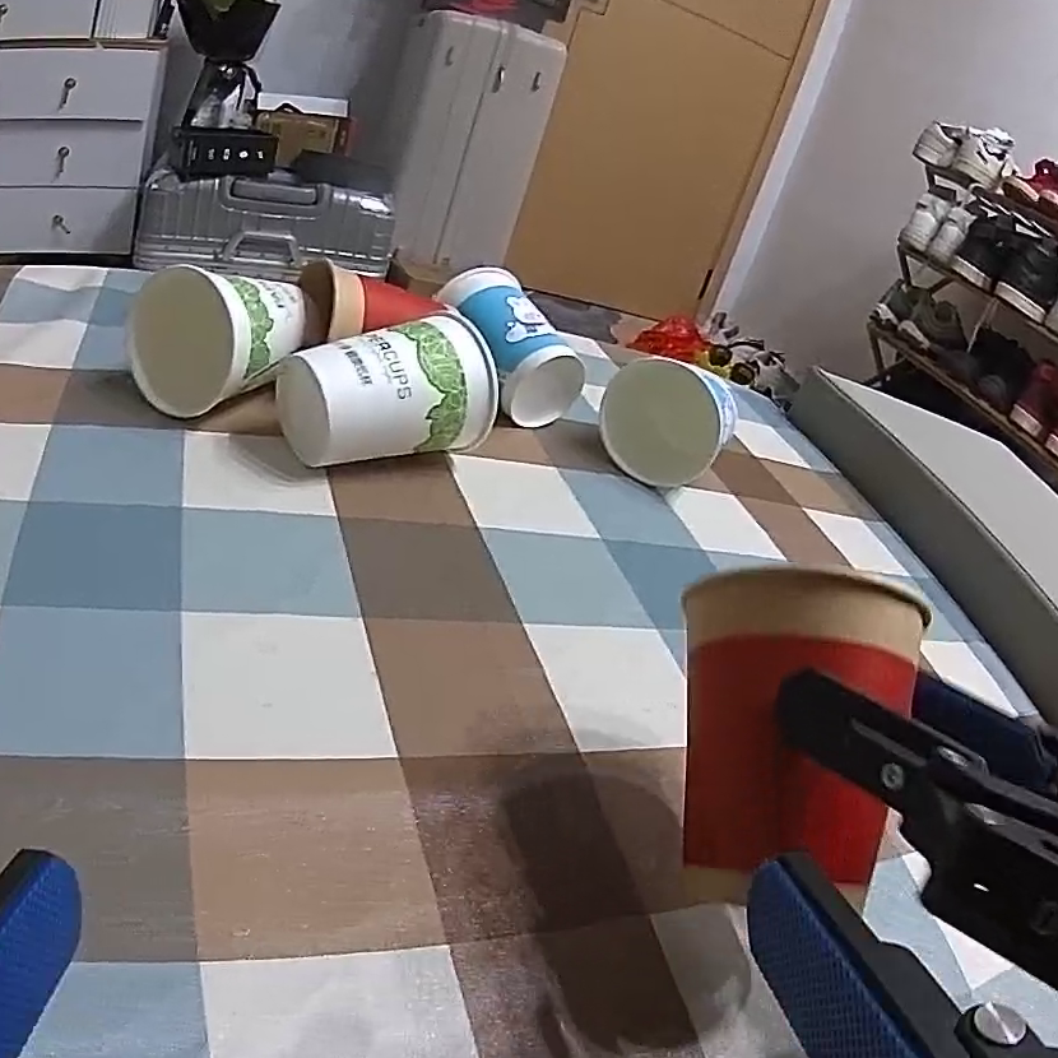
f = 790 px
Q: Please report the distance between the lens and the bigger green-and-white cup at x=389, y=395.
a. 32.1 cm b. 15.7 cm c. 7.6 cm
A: a. 32.1 cm
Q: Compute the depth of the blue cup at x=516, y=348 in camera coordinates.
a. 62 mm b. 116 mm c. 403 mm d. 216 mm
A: c. 403 mm
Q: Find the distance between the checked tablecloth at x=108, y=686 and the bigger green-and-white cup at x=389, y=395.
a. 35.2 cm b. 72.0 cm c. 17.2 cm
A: c. 17.2 cm
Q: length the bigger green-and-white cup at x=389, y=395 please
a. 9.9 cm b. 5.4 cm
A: a. 9.9 cm
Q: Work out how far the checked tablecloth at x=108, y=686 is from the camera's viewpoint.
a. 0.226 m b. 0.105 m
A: a. 0.226 m
